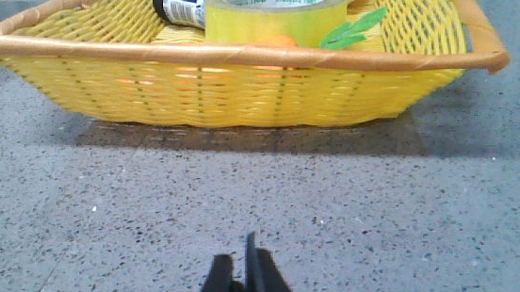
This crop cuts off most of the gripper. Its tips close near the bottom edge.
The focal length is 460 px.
- Estimate the camera's range to the yellow basket @ (93, 47). Measure in inches. Return JSON.
- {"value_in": 10.4}
- Determine whether the gripper is lined up with the tape @ (303, 12) to a tolerance of 2 in. Return JSON.
- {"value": false}
- Is the yellow basket @ (93, 47) on the gripper's right or left side? Return JSON.
- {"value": "left"}
- how far ahead along the gripper direction is the tape @ (303, 12)
Measure in inches. Return JSON.
- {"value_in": 9.6}
- On the wrist camera, does the arm need to shift up or down to be pointed dead at the yellow basket @ (93, 47)? Return JSON.
- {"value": "up"}
